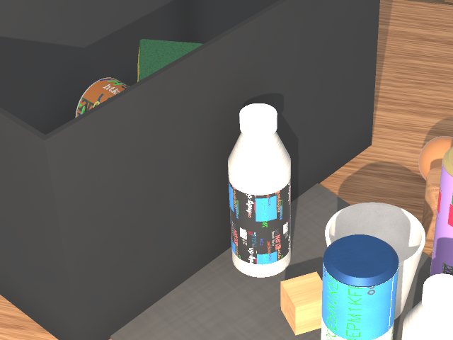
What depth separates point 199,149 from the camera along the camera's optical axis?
0.869 meters

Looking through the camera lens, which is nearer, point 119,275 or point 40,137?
point 40,137

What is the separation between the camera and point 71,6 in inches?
41.54

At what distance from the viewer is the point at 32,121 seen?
108.0 cm

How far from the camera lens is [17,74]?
1039mm

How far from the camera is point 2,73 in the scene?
102.5cm

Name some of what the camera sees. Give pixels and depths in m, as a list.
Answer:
- bottle [260, 195]: 0.876 m

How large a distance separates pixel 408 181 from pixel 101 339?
341mm

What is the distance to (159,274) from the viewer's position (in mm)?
901

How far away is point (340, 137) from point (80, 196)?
329 millimetres

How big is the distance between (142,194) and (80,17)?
29.7 centimetres

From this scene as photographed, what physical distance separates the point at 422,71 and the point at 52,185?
1.815 ft

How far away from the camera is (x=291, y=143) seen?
3.177 ft

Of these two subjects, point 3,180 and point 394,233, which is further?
point 394,233

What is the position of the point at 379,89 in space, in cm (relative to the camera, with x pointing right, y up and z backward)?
(16.4, 8.6, -115.7)

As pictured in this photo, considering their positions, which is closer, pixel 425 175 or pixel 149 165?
pixel 149 165

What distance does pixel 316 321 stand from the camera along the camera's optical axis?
878 millimetres

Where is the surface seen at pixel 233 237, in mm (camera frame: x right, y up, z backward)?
(6, -58, -925)
